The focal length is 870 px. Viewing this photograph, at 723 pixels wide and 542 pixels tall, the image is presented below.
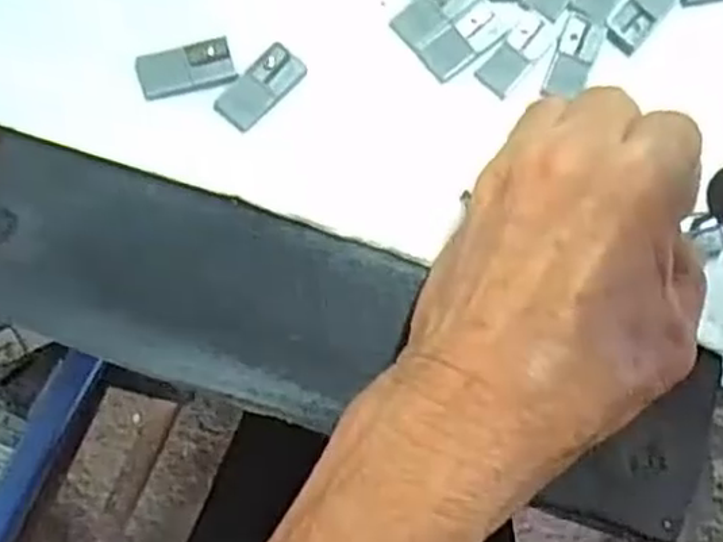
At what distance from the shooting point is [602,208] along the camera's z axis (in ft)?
0.64

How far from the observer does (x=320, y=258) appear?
0.24m

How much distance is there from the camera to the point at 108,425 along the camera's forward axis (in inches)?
34.15

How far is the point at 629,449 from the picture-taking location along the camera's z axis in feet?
0.80

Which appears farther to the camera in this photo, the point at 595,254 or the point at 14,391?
the point at 14,391

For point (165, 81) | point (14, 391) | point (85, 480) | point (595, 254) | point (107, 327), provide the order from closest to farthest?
point (595, 254) → point (107, 327) → point (165, 81) → point (14, 391) → point (85, 480)

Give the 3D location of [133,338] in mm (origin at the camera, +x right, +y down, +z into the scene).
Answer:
(-60, 18, 231)

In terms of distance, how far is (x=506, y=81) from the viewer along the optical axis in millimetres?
271

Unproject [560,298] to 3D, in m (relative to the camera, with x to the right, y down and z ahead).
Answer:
(0.045, 0.006, 0.194)

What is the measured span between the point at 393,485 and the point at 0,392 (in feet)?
0.74

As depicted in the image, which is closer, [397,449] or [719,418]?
[397,449]

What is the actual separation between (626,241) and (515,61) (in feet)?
0.32

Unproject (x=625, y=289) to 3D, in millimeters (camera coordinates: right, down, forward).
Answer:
(60, 4, 198)

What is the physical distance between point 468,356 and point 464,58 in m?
0.11

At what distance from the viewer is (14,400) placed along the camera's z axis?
357 mm

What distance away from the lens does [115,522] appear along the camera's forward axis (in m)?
0.80

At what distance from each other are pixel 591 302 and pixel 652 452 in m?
0.07

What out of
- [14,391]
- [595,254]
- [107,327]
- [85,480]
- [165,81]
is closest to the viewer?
[595,254]

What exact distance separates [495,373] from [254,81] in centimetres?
11.9

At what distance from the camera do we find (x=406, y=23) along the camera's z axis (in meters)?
0.27

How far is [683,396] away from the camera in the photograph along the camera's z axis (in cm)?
24.8
